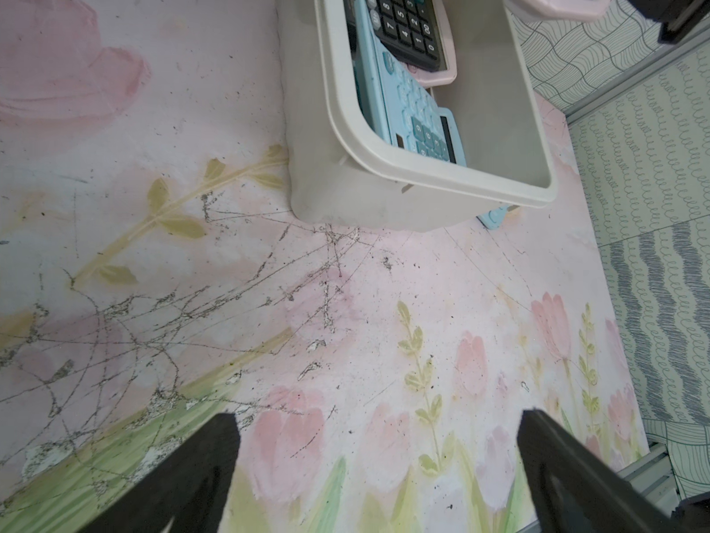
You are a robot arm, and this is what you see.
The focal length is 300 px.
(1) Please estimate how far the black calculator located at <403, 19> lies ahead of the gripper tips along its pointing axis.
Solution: Approx. 28.5 cm.
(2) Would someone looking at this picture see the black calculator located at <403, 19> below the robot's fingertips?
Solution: No.
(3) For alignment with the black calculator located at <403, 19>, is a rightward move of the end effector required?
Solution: Yes.
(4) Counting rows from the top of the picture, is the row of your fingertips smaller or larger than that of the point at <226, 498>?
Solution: Smaller.
